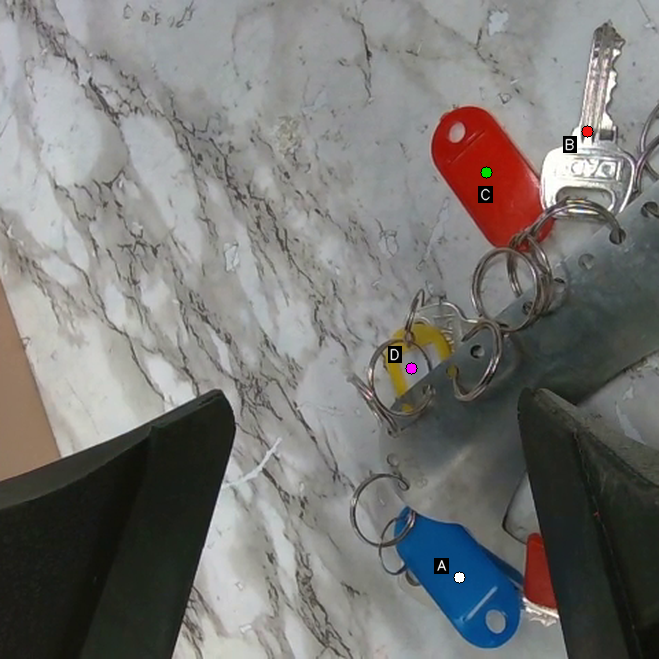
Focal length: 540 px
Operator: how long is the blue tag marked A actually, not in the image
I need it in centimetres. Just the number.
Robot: 4.7
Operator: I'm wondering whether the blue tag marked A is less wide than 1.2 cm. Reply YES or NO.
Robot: NO
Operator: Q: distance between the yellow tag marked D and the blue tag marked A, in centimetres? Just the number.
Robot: 6.5
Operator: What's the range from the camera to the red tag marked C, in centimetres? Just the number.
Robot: 15.9
